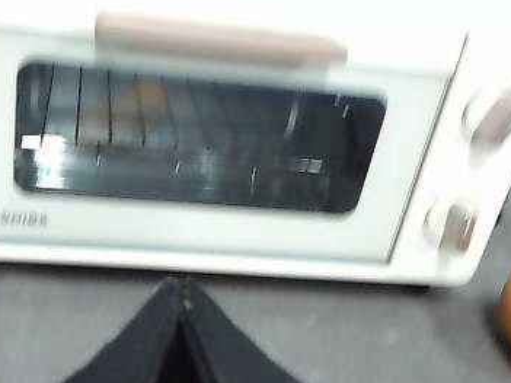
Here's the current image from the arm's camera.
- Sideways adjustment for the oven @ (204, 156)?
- right by 15 mm
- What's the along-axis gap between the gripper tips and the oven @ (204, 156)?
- ~282 mm
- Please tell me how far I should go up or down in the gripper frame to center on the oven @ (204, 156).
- down by 67 mm
